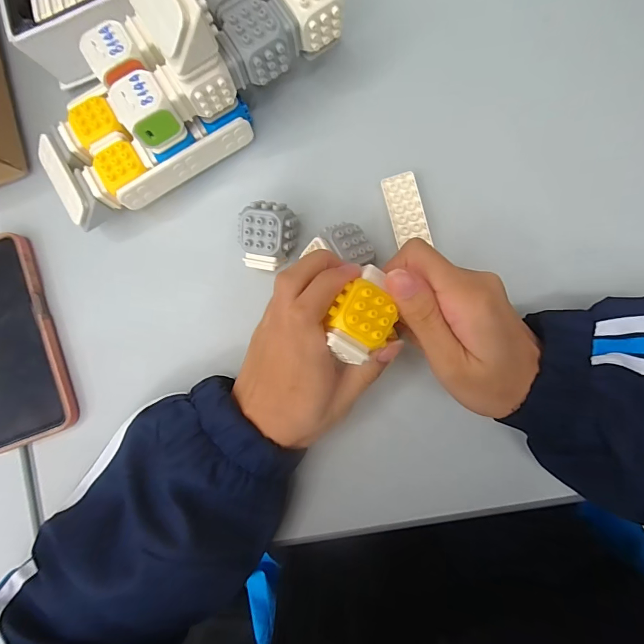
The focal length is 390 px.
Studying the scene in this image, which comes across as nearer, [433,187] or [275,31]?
[275,31]

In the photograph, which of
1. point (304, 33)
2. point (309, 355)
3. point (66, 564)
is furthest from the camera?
point (66, 564)

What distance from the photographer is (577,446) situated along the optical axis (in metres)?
0.21

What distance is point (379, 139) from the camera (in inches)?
11.00

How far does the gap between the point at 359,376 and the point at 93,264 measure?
238mm

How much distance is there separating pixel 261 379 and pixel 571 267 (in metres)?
0.22

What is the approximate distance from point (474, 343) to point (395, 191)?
12.7 cm

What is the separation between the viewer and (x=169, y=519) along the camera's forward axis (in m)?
0.24

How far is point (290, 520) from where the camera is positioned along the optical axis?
28.6 centimetres

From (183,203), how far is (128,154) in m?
0.05

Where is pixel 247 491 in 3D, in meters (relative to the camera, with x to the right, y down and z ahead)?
(-0.046, 0.105, 0.245)

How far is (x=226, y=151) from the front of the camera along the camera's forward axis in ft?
0.91

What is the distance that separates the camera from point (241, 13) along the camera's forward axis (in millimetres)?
220

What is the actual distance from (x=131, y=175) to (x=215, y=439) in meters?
0.19

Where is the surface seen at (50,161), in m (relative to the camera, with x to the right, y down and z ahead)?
(-0.194, -0.115, 0.266)

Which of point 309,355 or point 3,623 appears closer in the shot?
point 309,355

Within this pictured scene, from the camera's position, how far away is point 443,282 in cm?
20.1

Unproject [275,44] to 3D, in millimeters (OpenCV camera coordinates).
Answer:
(-28, -166, 223)

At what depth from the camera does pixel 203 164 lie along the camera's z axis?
27.8cm

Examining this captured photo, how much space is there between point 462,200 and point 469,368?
13.1cm

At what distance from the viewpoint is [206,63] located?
0.21m

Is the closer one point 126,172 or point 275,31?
point 275,31

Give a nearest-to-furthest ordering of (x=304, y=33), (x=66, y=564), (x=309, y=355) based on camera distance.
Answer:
(x=309, y=355)
(x=304, y=33)
(x=66, y=564)
